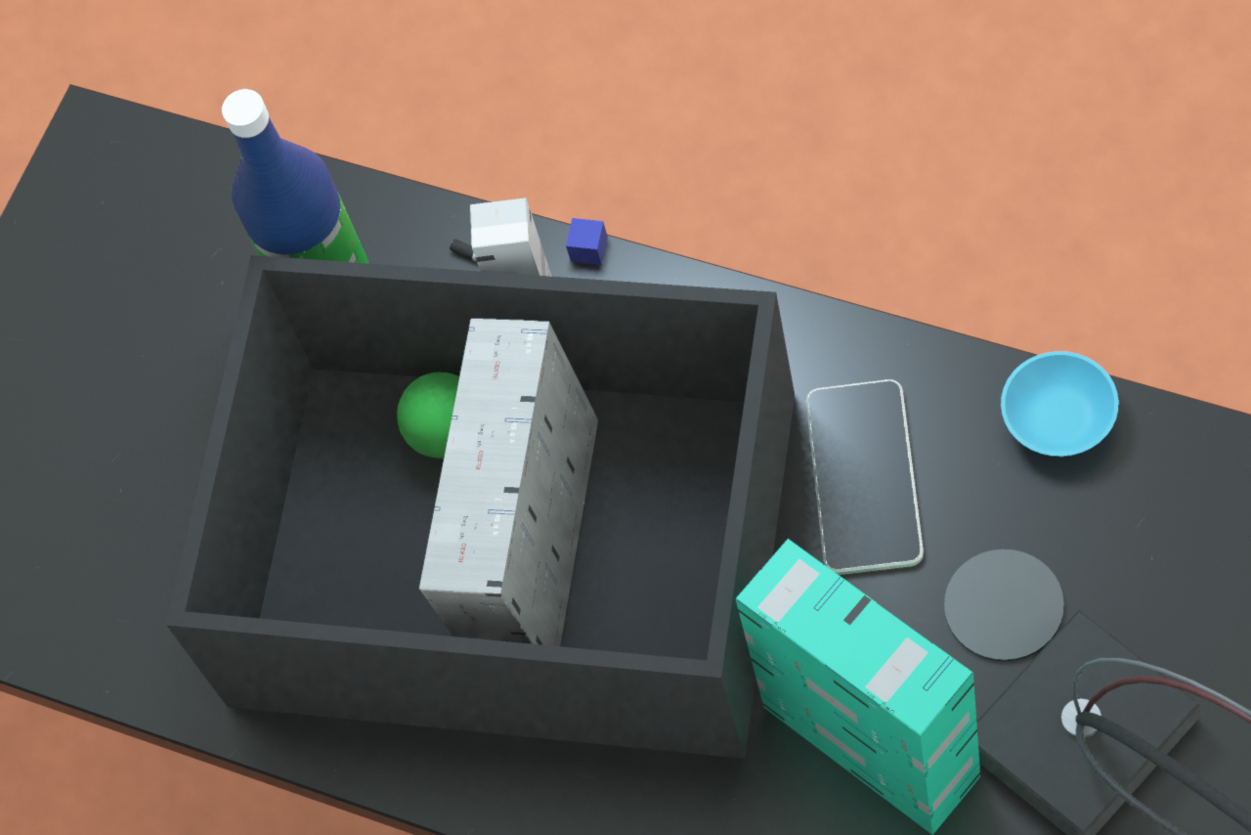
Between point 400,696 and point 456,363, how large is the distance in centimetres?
29.0

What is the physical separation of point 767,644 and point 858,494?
246mm

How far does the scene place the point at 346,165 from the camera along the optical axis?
2.400 m

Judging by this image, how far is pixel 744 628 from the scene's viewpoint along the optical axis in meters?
1.999

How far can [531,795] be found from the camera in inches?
84.23

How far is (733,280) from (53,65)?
1.371 metres

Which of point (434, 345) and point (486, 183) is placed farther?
point (486, 183)

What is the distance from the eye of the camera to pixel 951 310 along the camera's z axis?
122.29 inches

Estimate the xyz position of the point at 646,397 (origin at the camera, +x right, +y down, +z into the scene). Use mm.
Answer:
(16, -16, 2266)

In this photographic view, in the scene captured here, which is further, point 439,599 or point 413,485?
point 413,485

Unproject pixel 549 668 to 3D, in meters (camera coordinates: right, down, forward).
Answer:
(-0.053, 0.175, 2.013)

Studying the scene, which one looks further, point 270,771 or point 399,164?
point 399,164

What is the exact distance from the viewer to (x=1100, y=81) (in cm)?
320.4

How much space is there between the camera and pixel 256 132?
2.082 m

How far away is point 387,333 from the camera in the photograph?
223.7 cm

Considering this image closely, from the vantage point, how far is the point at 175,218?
7.874 feet

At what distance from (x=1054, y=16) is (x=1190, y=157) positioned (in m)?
0.238
